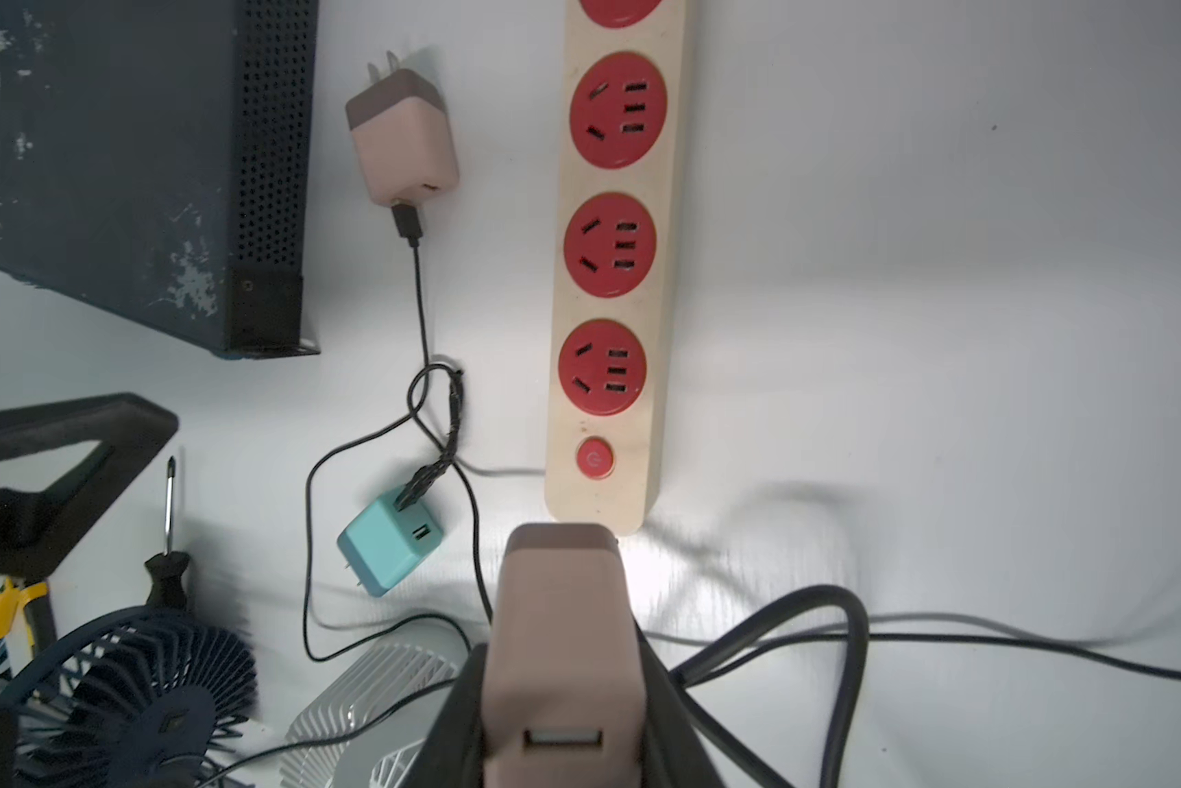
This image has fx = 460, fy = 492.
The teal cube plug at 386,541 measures 5.1 cm across.
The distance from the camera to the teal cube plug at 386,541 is 25.2 cm.
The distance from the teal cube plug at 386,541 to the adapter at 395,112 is 19.8 cm.
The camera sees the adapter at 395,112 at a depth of 21.0 cm.
